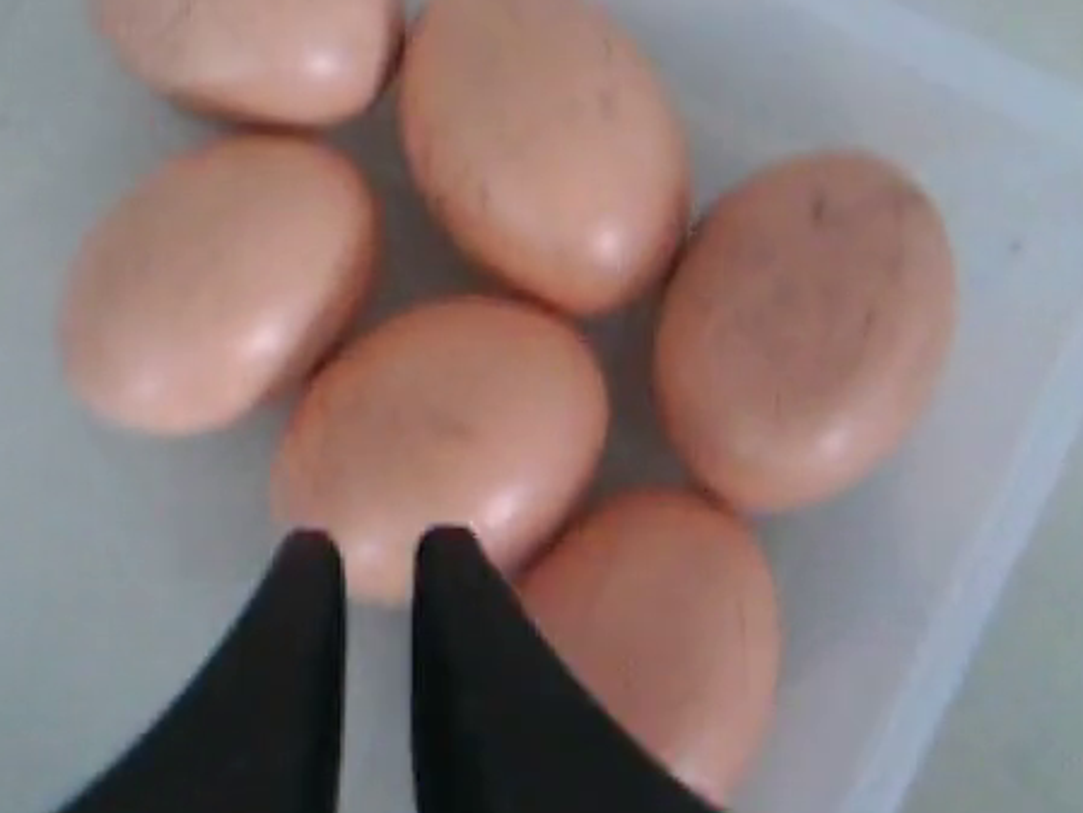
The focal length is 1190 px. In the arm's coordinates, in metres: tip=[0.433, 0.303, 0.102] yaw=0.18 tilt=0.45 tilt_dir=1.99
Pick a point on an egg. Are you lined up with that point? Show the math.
Egg: at (440, 442)
Going straight down, the gripper lands at: (413, 543)
Offset right in the image ≈ 0.004 m
Offset up in the image ≈ 0.015 m
Image right, in the arm's axes = (cos(yaw), sin(yaw)) = (cos(0.18), sin(0.18)) = (0.984, 0.179)
Image up, in the arm's axes = (-sin(yaw), cos(yaw)) = (-0.179, 0.984)
Move = offset right × image right + offset up × image up = 0.004 × (0.984, 0.179) + 0.015 × (-0.179, 0.984) = (0.001, 0.015) m
Target = tip + move = (0.433, 0.303) + (0.001, 0.015) = (0.434, 0.318) m
Distance to move = √(0.001² + 0.015²) = 0.015 m
Lined up (within 0.02 m)? 0.015 < 0.02, so yes
